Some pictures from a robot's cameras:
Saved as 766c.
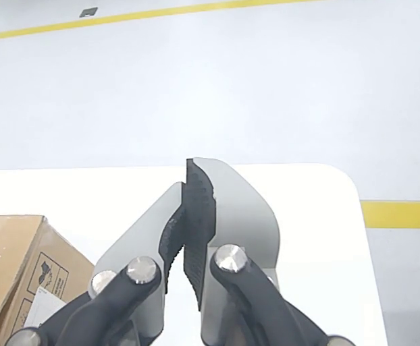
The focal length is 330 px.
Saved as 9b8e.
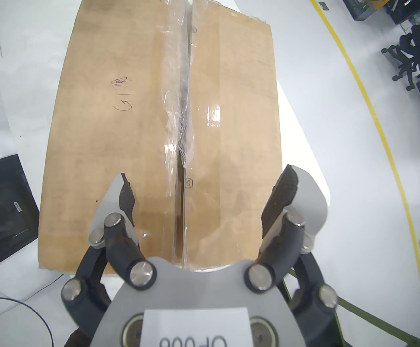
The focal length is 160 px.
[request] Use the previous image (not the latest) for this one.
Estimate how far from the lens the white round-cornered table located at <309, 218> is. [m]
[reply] Around 0.41 m.
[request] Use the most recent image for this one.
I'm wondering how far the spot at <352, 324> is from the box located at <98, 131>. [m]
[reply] They're about 2.19 m apart.
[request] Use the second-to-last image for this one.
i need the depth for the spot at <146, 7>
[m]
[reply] The spot at <146, 7> sits about 2.12 m away.
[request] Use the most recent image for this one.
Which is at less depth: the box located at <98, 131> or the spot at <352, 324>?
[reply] The box located at <98, 131> is closer.
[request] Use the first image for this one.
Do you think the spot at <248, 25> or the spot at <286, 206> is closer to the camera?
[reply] The closer one is the spot at <286, 206>.
